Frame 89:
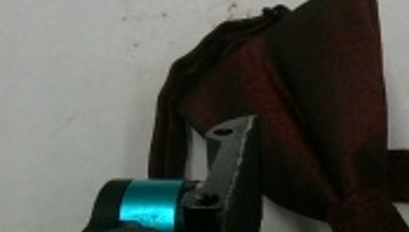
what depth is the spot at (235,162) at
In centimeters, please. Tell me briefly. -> Maybe 8.1 cm.
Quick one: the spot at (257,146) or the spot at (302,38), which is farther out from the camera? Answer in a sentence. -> The spot at (302,38), it's more distant.
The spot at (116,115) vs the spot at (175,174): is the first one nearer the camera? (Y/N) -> N
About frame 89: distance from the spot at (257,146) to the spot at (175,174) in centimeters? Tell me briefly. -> ~3.3 cm
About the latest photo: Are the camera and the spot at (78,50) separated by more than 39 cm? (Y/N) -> N
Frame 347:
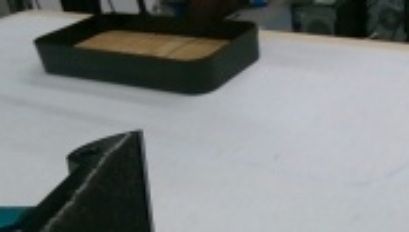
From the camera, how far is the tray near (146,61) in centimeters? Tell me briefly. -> 42.5 cm, roughly.
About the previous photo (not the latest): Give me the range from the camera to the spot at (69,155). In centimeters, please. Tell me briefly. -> 14.4 cm from the camera.
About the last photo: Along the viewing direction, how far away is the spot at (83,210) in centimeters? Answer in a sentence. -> The camera is 7.7 cm from the spot at (83,210).
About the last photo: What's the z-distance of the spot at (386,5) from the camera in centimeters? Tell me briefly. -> Roughly 170.8 cm.
